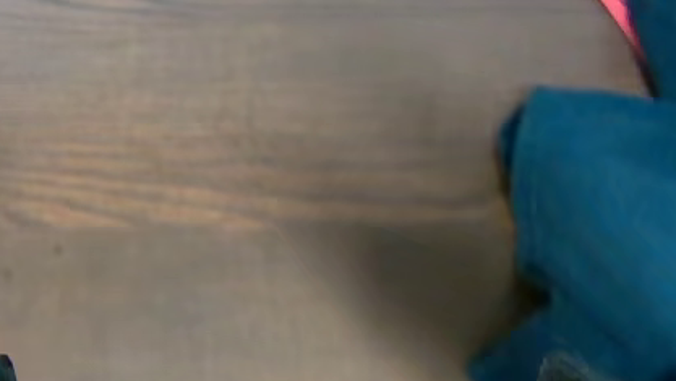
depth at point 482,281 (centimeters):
35
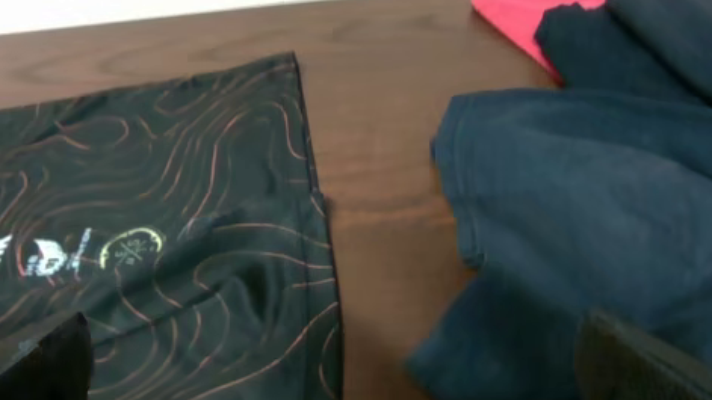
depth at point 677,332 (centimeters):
23
